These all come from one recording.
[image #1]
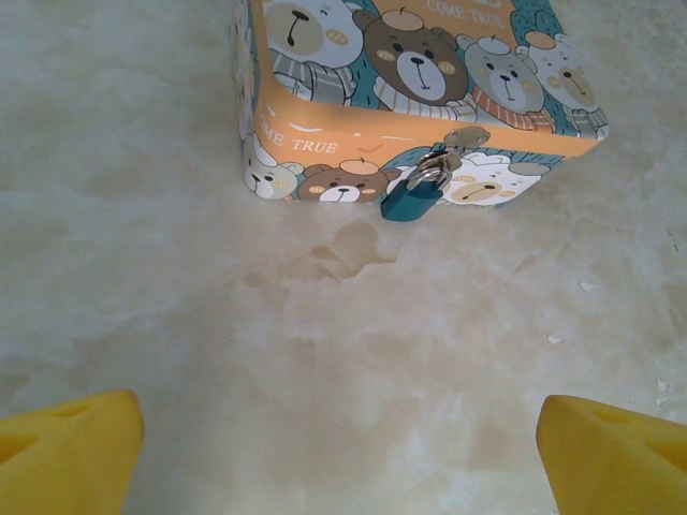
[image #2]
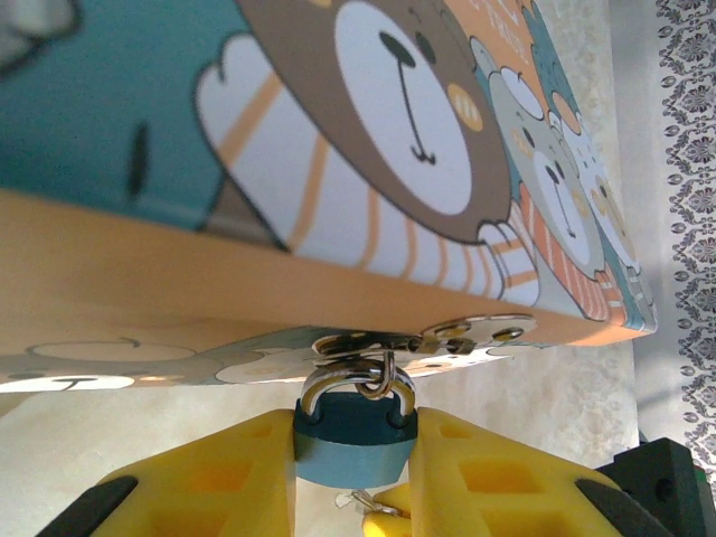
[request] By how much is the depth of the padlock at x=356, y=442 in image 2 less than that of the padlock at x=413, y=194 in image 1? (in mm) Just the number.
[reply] 131
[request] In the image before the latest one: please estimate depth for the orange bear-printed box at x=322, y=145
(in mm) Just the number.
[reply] 174
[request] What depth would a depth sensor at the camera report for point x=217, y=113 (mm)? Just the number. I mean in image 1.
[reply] 220
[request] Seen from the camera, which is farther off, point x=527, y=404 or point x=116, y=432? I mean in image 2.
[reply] point x=527, y=404
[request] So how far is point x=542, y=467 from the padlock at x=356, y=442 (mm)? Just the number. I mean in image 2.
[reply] 32
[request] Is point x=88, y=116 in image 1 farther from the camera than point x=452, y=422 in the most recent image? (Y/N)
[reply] Y.
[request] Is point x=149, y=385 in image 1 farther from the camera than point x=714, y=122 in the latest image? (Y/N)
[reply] N.
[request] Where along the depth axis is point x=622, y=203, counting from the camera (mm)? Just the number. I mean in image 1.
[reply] 316
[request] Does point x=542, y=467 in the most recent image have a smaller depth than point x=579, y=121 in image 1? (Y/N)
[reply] Y.
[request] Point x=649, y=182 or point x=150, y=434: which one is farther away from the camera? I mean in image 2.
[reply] point x=649, y=182
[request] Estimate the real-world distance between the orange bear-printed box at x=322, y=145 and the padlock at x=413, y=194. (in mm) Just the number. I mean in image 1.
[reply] 61
